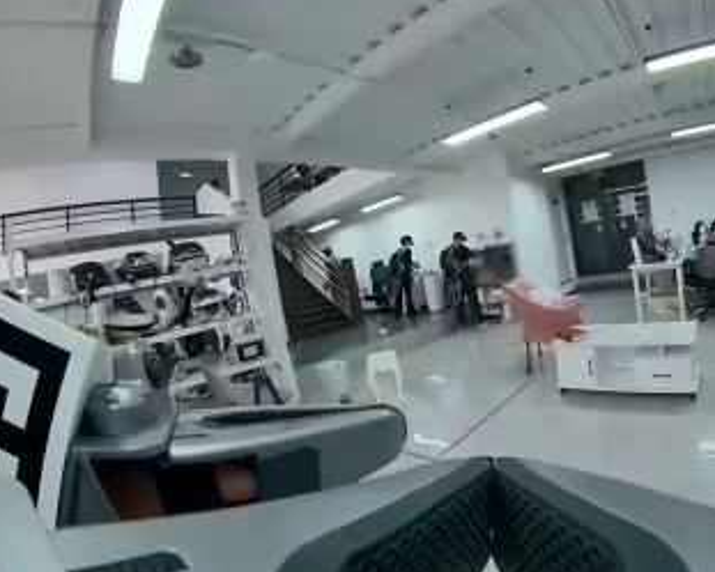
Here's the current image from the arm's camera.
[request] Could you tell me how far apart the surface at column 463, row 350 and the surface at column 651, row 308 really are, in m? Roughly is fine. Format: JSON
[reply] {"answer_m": 2.55}
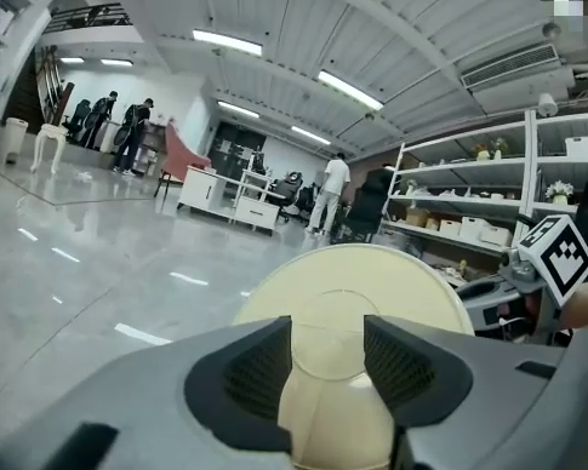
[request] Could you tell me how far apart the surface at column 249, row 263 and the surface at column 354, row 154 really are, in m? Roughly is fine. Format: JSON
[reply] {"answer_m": 5.72}
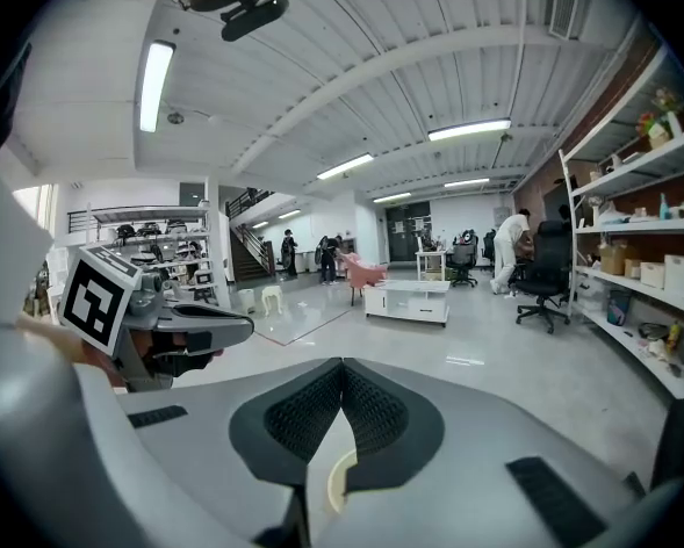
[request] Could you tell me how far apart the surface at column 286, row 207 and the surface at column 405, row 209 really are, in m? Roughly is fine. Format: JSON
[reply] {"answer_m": 4.01}
